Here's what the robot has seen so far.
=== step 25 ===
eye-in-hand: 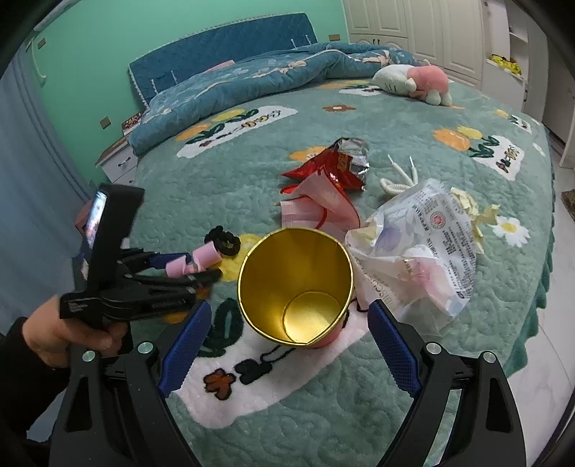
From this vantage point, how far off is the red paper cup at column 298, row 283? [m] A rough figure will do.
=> 0.17 meters
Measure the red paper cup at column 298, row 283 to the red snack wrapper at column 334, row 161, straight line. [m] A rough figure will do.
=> 0.17 meters
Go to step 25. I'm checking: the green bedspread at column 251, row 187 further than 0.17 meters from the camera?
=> yep
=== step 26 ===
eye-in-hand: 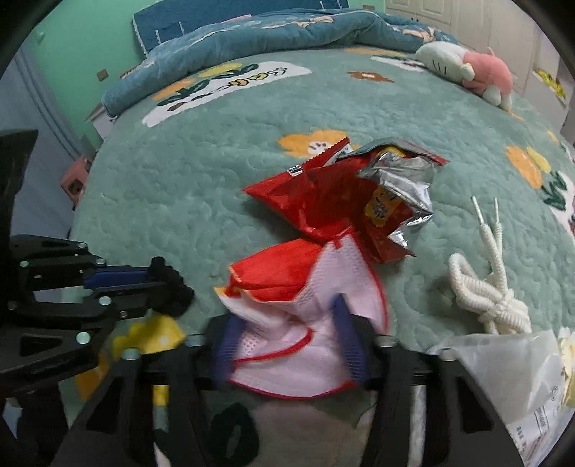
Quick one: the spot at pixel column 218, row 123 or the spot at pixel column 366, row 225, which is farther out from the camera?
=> the spot at pixel column 218, row 123
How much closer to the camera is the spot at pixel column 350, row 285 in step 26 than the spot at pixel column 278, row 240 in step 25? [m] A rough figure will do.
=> 0.04 meters
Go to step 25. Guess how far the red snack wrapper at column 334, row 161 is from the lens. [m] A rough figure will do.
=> 0.26 meters
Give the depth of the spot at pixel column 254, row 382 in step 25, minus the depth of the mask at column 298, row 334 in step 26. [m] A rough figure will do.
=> 0.05 meters
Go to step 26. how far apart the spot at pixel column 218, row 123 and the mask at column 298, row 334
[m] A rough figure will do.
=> 0.26 meters
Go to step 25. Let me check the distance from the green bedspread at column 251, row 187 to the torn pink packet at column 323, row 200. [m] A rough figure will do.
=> 0.15 meters
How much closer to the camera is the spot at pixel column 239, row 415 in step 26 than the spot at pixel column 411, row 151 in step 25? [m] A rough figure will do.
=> 0.22 meters
